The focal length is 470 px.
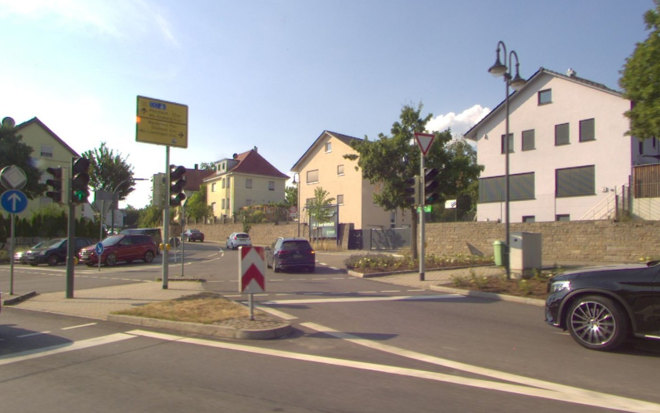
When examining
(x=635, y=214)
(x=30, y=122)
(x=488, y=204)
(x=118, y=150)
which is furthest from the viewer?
(x=30, y=122)

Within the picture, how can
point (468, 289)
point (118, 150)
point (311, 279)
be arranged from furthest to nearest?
point (118, 150) → point (311, 279) → point (468, 289)

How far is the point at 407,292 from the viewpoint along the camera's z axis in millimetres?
12259

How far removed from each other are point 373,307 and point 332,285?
4474 mm

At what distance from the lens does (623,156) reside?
2827 cm

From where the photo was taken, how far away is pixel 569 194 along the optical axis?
30.4 metres

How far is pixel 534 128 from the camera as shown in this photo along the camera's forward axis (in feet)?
106

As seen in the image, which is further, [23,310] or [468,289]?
[468,289]

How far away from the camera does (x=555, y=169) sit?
102 ft

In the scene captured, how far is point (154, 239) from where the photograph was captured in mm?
27973

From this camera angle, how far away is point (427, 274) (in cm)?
1673

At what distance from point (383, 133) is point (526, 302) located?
523 inches

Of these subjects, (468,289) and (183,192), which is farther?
(183,192)

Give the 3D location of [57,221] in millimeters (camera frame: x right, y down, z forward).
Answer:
(-22158, 1149, 37585)

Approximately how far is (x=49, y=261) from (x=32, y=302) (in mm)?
17228

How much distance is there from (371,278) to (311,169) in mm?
34147

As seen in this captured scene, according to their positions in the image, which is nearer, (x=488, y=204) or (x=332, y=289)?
(x=332, y=289)

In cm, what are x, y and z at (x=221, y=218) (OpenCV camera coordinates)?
(-1487, 162, 6340)

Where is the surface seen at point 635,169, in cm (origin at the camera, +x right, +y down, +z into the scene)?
(1695, -194, 2614)

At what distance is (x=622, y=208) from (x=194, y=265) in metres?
22.5

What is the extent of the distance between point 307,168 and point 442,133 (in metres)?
30.4

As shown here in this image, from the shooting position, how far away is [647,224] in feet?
75.5

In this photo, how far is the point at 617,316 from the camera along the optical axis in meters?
5.99
